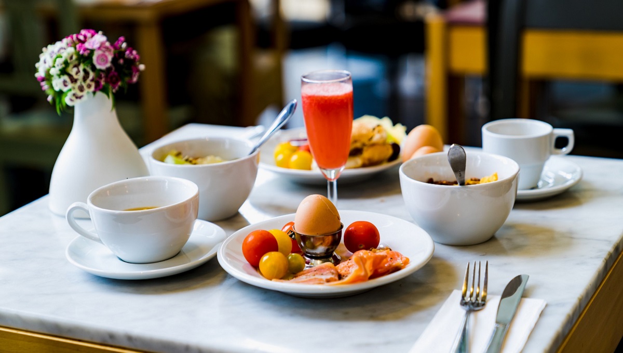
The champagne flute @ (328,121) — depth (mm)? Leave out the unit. 1170
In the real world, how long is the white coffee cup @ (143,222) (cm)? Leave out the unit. 12.8
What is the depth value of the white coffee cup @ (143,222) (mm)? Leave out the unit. 1030
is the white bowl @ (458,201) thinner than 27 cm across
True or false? True
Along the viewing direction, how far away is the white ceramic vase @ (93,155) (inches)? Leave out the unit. 48.1
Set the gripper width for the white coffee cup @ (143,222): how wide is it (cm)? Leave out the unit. 8.5
